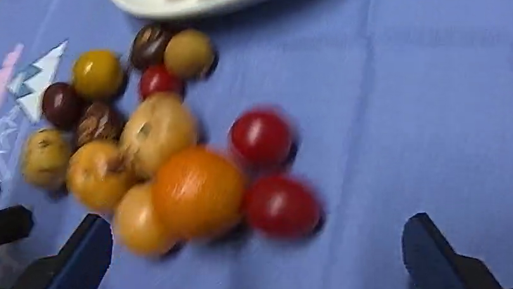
Using only one horizontal arrow key, which one, left or right, walks a crosshair from the small red tomato near 281,207 onto the dark brown fruit near 101,121?
Left
To put a marker next to the dark brown fruit near 101,121 on the side nearest the small red tomato near 281,207, should it go on the right or left of the dark brown fruit near 101,121 in the photo?
Right
